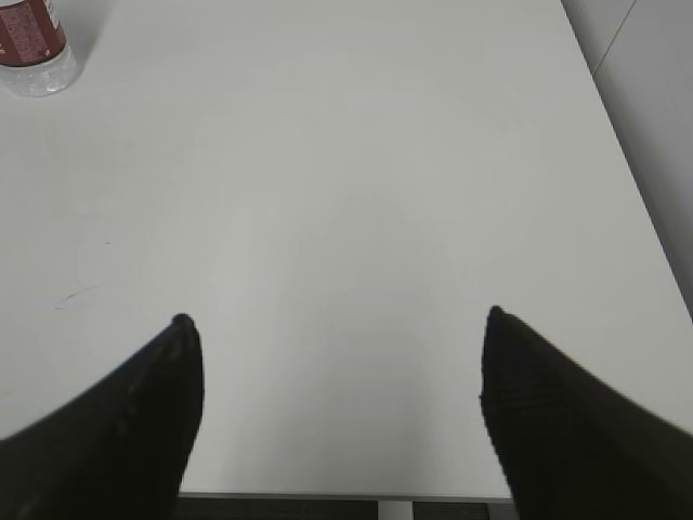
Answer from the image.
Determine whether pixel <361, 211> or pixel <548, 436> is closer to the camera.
pixel <548, 436>
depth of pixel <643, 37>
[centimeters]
49.2 centimetres
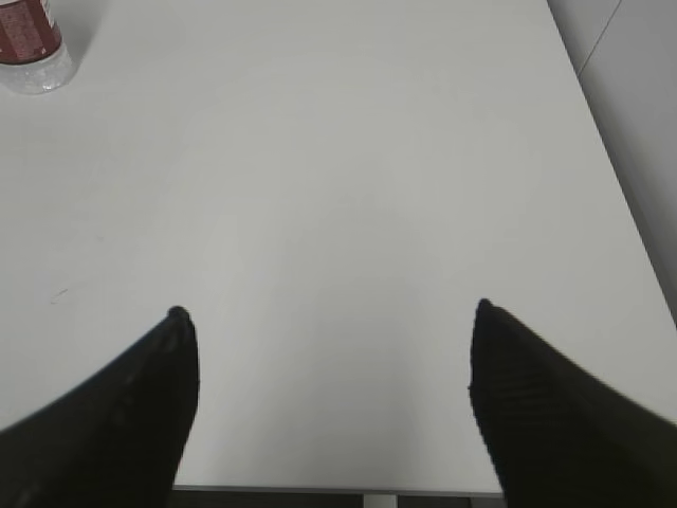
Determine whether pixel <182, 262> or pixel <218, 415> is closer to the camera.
pixel <218, 415>
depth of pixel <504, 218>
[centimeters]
42.4 centimetres
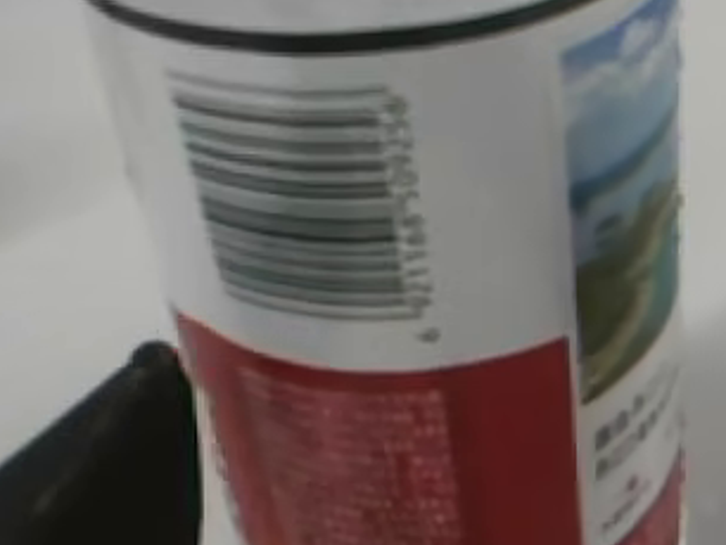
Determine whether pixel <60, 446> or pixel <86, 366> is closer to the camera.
pixel <60, 446>
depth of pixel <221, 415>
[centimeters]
13.4 centimetres
